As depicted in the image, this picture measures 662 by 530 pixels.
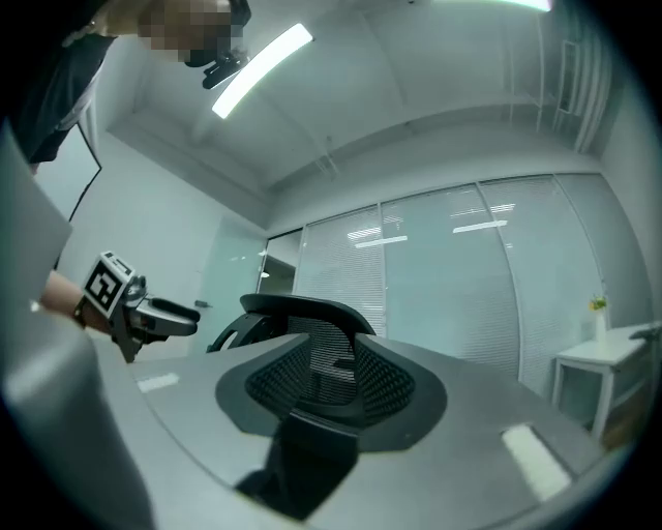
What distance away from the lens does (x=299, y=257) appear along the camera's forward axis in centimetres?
204.4

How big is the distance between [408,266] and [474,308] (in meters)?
0.633

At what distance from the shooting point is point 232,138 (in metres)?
1.845

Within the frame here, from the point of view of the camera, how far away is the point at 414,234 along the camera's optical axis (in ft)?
4.410

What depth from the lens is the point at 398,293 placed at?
4.110 ft

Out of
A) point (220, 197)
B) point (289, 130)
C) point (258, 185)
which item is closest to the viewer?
point (289, 130)

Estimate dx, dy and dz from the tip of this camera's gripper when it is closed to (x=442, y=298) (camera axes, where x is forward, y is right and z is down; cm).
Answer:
(94.6, 87.1, 23.7)

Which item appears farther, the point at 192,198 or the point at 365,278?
the point at 192,198

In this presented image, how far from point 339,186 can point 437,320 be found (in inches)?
78.06

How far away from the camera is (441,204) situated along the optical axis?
1.279 m

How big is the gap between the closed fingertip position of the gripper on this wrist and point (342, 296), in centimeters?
146.0

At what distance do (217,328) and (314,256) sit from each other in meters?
1.672

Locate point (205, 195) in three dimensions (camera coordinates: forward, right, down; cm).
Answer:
(180.5, -183.1, -96.4)

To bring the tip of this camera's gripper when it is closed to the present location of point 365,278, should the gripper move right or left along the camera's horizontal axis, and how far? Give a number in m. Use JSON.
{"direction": "right", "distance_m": 0.334}

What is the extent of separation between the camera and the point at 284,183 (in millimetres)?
2852

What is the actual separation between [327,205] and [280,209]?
110.3 centimetres

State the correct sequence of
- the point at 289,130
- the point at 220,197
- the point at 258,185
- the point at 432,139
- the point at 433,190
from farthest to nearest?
the point at 258,185 → the point at 220,197 → the point at 289,130 → the point at 432,139 → the point at 433,190

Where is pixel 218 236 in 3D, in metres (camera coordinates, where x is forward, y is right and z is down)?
(1.944, -1.614, -0.357)

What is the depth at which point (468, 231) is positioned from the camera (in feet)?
3.537

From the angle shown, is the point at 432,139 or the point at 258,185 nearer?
the point at 432,139

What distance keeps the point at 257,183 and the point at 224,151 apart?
832 millimetres

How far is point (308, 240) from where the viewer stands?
6.745ft

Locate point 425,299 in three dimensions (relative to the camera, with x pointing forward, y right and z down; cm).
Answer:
(112.0, 75.3, 30.6)

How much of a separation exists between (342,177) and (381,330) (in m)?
2.050

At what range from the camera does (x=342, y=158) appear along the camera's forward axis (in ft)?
7.531

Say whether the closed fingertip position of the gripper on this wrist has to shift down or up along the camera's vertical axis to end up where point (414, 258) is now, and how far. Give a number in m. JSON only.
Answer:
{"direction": "up", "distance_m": 0.081}

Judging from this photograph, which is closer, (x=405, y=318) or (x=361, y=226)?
(x=405, y=318)
